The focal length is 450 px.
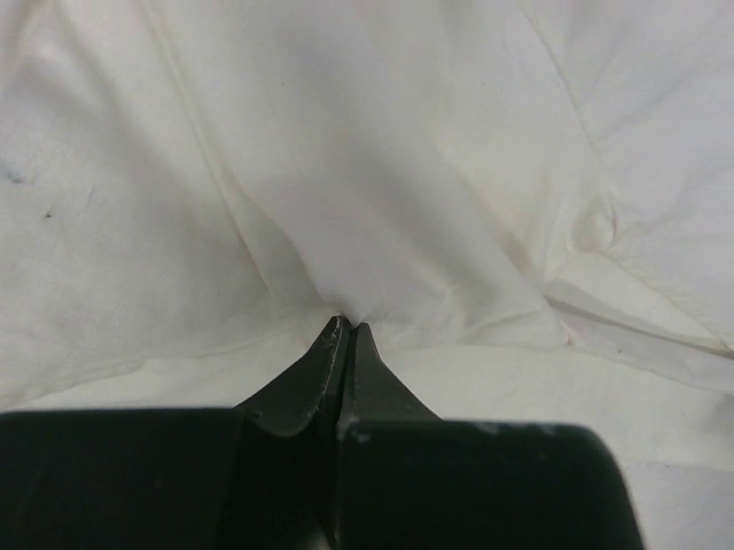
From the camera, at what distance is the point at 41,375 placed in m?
0.152

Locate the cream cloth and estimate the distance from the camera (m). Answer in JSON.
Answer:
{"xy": [379, 229], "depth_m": 0.165}

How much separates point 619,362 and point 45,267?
9.81 inches

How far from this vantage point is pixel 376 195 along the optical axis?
0.519 feet

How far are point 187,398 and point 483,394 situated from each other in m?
0.135

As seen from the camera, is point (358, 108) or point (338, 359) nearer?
point (338, 359)

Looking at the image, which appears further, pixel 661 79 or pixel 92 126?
pixel 661 79

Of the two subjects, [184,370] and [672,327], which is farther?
[672,327]

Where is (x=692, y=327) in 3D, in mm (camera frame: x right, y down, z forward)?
(171, 25, 233)

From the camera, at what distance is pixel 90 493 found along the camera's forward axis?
3.0cm

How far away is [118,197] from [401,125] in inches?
3.64

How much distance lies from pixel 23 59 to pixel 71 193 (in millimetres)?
36

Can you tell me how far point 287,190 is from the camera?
151 millimetres

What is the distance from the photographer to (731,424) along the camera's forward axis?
296 millimetres

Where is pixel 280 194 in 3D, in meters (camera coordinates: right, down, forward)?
(-0.028, -0.029, 0.151)

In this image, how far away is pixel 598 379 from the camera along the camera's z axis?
0.237 m

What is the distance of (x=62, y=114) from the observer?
4.87 inches

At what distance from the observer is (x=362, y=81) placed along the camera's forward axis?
13.7cm
